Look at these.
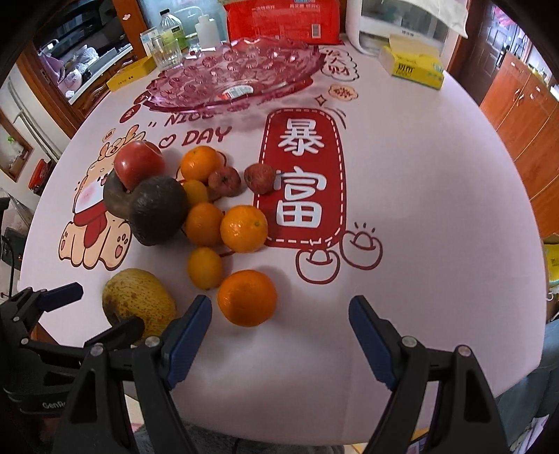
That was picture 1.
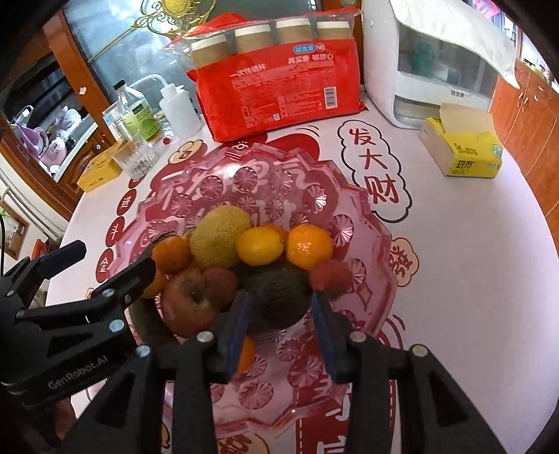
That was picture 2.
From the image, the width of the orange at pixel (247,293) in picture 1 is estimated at 4.4 cm.
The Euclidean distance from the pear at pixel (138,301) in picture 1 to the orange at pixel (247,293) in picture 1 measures 8.6 cm.
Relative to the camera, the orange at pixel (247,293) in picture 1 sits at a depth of 14.7 cm.
